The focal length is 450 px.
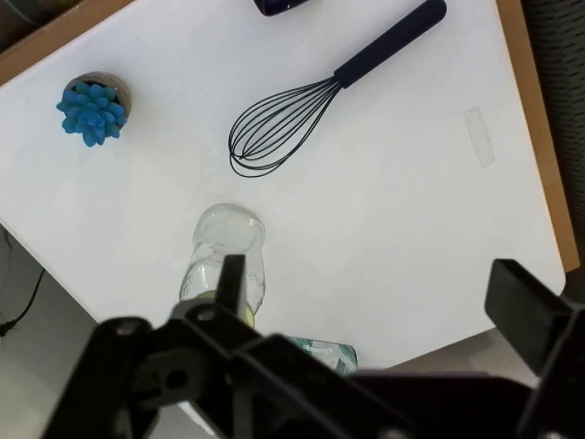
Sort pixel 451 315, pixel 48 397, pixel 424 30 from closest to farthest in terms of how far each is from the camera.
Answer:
pixel 424 30 → pixel 451 315 → pixel 48 397

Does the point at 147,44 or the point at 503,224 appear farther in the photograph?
the point at 503,224

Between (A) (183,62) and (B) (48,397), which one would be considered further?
(B) (48,397)

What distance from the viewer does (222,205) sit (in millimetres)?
551

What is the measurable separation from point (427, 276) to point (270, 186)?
0.836ft

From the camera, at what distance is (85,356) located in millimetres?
97

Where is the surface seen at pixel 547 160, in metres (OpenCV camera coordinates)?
(0.332, -0.077, 0.587)

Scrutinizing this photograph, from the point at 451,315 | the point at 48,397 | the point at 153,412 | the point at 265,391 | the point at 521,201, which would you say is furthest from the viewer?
the point at 48,397

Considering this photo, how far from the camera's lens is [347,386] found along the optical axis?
0.08 meters

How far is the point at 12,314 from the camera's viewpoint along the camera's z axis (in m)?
0.96

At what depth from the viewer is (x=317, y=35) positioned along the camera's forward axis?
46.3 centimetres

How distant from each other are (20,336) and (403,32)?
38.15 inches

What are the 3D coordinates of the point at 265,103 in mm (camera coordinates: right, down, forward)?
(-30, -128, 494)

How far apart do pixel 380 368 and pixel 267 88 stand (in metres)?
0.46

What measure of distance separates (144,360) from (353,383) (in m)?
0.05

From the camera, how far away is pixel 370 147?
0.52 meters

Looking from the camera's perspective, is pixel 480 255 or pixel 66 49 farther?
pixel 480 255

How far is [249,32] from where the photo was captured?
1.506 feet

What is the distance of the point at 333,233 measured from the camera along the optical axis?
0.58m

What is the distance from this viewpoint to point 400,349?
0.68 meters

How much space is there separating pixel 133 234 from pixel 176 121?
6.34 inches

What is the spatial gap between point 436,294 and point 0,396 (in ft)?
2.79

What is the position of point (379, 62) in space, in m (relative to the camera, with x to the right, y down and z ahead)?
(0.089, -0.161, 0.460)
